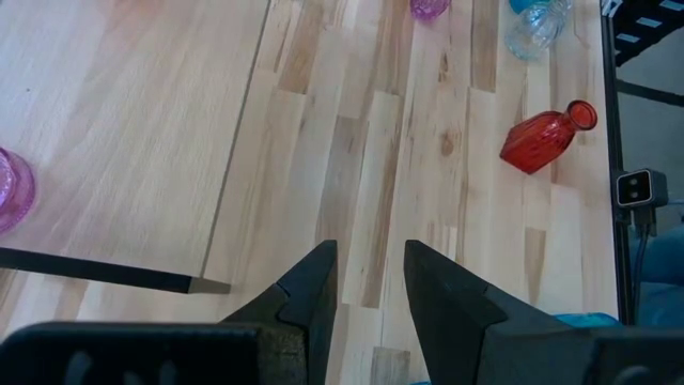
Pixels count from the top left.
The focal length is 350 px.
- If the arm on the image's left takes whichever of the two is further left, which does it take, the ribbed pink vase located at (17, 182) or the red vase located at (540, 138)?
- The ribbed pink vase
- After a horizontal flip of the picture, which one should I tell a viewer is the rightmost, the ribbed pink vase located at (17, 182) or the red vase located at (540, 138)?
- The ribbed pink vase
